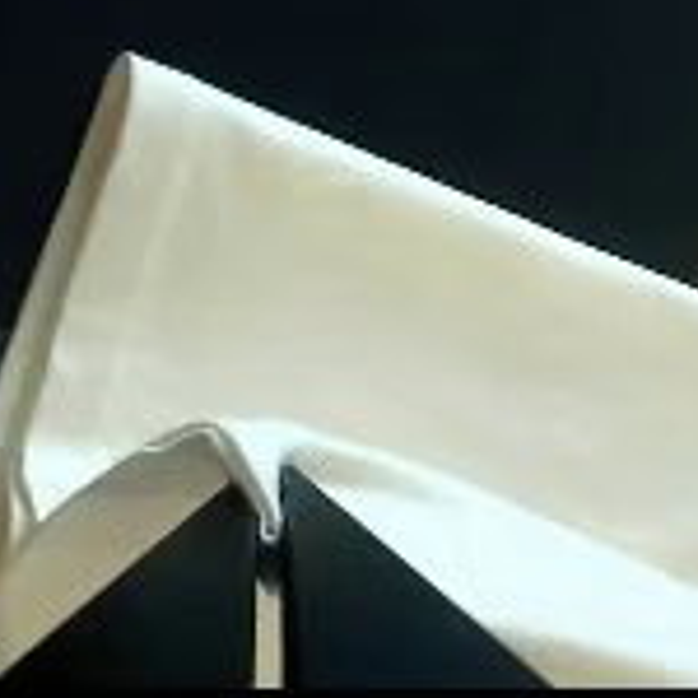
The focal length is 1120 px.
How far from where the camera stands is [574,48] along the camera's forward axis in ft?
1.16

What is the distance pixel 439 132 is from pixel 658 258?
90 mm

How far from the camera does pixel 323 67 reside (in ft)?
1.03

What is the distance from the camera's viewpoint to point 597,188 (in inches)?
14.12

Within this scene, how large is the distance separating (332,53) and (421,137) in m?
0.04

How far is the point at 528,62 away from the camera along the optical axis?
0.34 m

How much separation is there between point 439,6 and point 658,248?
0.355 feet

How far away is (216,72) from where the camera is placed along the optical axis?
0.981 feet

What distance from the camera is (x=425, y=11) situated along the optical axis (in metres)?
0.33

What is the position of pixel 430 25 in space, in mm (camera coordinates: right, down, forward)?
(24, -95, 329)

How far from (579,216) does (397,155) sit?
0.218ft

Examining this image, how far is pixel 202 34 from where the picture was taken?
0.30 m

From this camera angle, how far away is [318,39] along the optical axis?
0.31 meters

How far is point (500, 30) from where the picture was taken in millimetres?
340

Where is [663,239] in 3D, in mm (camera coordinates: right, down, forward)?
(102, -36, 372)

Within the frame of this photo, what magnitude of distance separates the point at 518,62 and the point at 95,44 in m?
0.13

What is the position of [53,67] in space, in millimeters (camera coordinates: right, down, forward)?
(-75, -72, 278)

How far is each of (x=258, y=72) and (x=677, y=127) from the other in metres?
0.15
